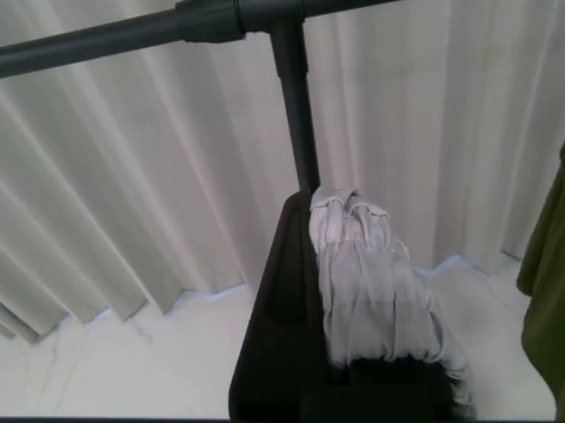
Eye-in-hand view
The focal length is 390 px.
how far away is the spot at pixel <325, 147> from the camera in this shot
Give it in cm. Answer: 106.6 centimetres
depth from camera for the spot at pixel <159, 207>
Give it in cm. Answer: 120.3 centimetres
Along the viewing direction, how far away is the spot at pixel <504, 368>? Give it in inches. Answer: 43.7 inches
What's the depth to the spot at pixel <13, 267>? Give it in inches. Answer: 52.0 inches
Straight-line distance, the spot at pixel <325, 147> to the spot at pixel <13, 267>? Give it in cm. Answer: 115.1 centimetres
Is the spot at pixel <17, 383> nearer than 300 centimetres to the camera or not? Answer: yes
